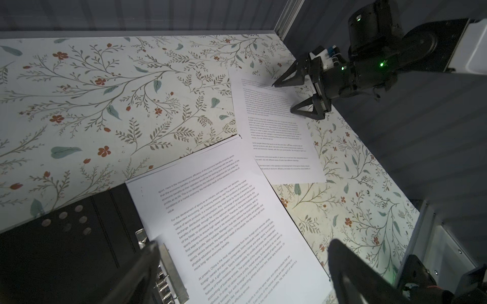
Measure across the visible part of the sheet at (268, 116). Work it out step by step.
Physical span ≈ 29.2 cm
Edges: (255, 75), (291, 183)
Apparent span = √((291 − 255)² + (183 − 75)²) = 114 px
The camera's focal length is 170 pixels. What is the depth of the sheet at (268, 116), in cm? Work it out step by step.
Distance from the camera = focal length × physical span ÷ apparent span = 170 × 29.2 ÷ 114 = 43.5 cm
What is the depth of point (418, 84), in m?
0.442
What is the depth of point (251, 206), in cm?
30.4
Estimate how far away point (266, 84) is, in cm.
47.8
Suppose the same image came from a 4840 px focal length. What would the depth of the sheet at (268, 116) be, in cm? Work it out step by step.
Distance from the camera = focal length × physical span ÷ apparent span = 4840 × 29.2 ÷ 114 = 1239.7 cm
